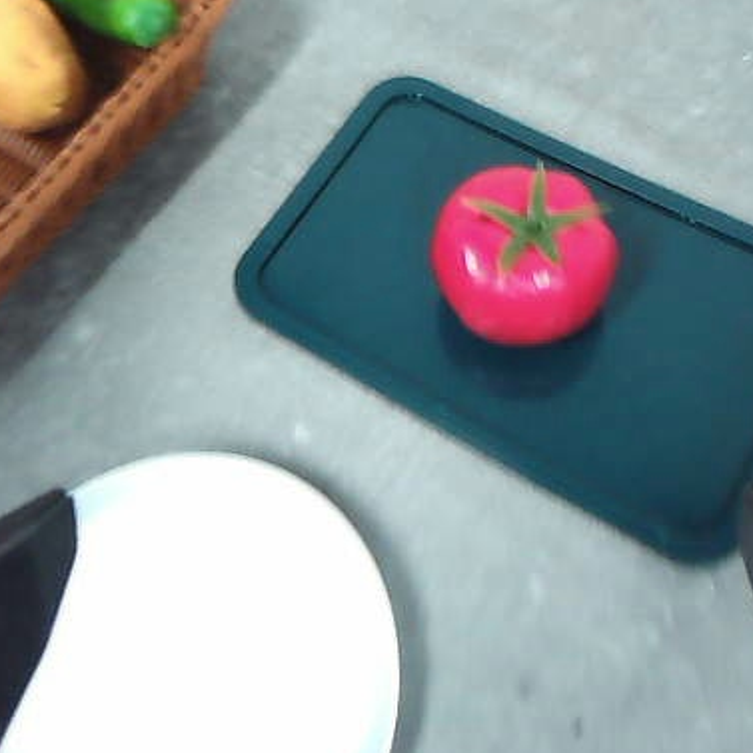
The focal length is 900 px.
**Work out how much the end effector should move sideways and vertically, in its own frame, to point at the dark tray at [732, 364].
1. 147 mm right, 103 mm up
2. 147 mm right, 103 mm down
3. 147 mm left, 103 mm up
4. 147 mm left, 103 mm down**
2.

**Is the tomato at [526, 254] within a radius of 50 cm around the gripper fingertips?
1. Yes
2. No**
1.

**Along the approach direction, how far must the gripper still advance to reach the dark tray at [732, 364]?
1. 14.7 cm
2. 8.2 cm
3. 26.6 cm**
3.

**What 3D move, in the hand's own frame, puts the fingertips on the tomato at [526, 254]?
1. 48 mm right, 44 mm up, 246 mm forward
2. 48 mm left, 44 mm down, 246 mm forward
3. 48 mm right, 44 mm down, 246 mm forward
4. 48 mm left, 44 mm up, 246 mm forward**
3.

